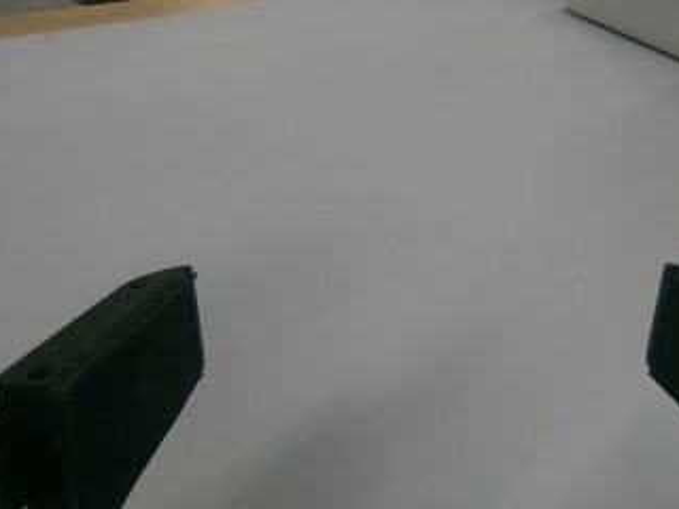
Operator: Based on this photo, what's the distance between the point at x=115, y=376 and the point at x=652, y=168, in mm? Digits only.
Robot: 278
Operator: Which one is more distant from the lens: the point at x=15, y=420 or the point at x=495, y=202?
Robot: point at x=495, y=202
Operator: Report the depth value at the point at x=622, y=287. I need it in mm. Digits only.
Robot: 180
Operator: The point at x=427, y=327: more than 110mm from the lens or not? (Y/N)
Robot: Y
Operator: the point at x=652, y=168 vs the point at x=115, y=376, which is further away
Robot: point at x=652, y=168
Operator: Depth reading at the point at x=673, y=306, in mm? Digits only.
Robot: 78
